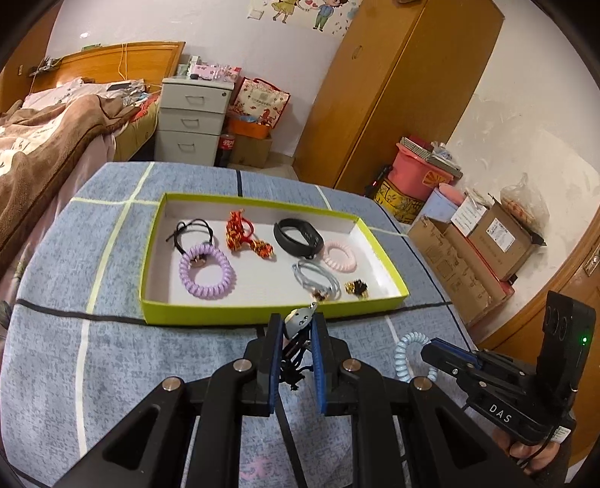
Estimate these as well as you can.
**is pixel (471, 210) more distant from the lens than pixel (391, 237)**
yep

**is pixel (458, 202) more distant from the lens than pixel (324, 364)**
yep

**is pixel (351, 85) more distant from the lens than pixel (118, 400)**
yep

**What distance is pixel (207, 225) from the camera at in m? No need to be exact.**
0.24 m

